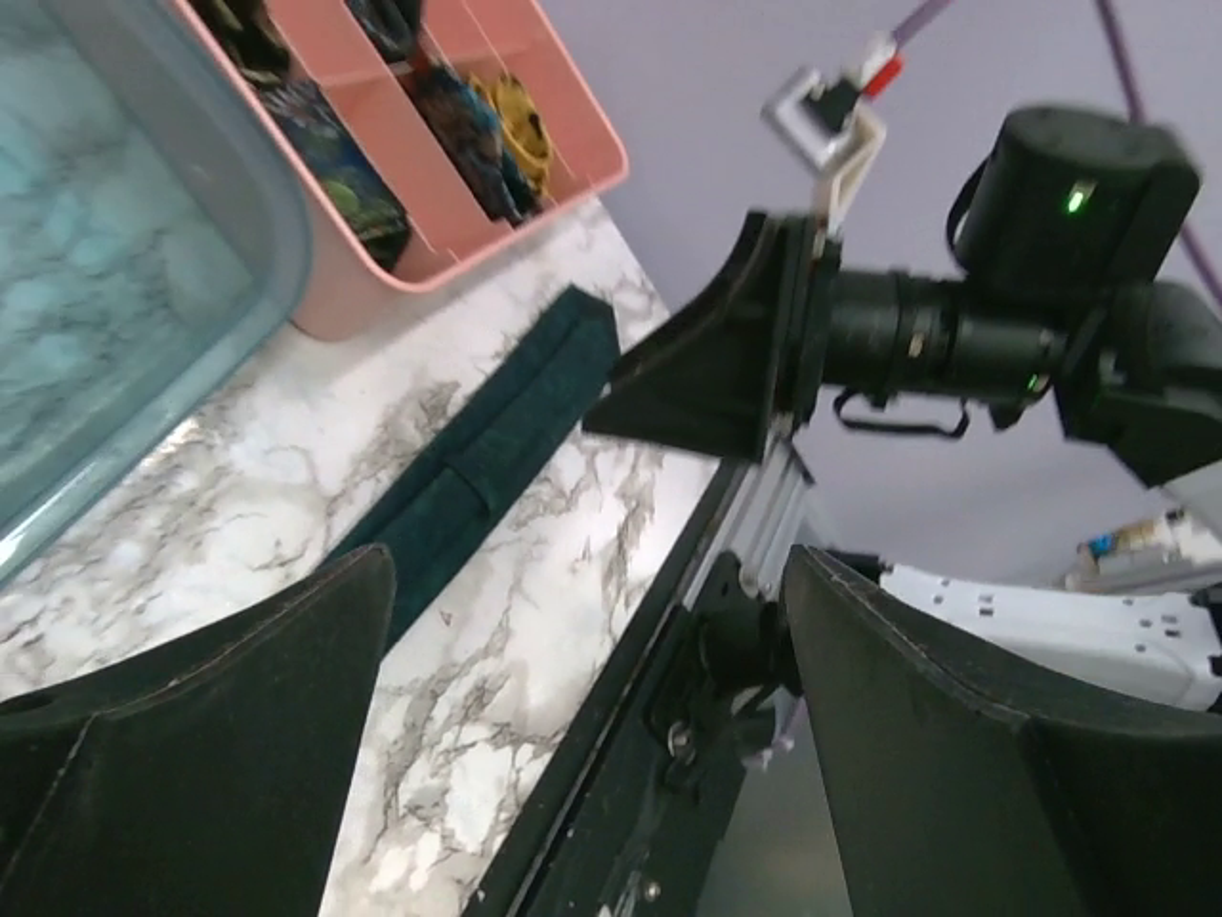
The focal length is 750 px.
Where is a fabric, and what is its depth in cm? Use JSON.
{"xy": [434, 516], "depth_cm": 42.3}
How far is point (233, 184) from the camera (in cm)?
34.9
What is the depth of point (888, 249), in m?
0.684
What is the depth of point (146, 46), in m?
0.325
